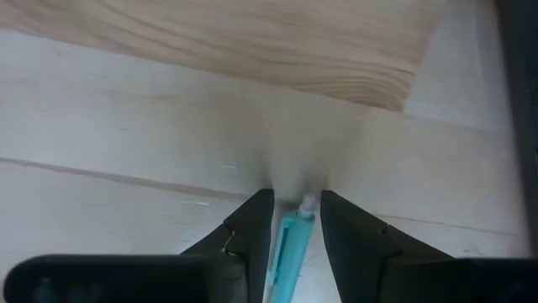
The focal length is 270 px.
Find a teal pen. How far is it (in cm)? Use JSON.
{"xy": [298, 220], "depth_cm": 11.0}
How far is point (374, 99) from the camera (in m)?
0.096
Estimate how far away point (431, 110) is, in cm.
9.9
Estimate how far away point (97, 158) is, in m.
0.097
